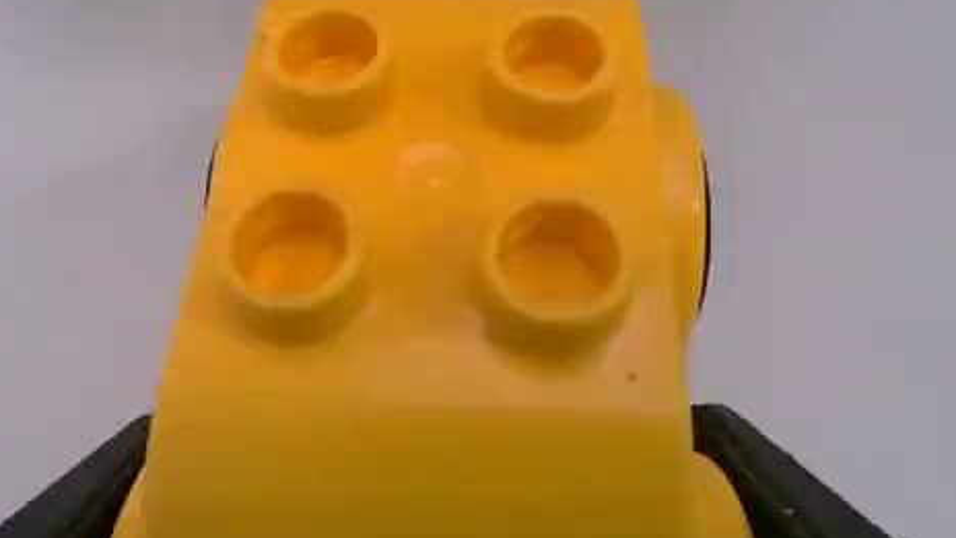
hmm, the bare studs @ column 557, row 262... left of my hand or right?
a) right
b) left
a)
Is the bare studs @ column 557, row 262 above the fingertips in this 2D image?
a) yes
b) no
a)
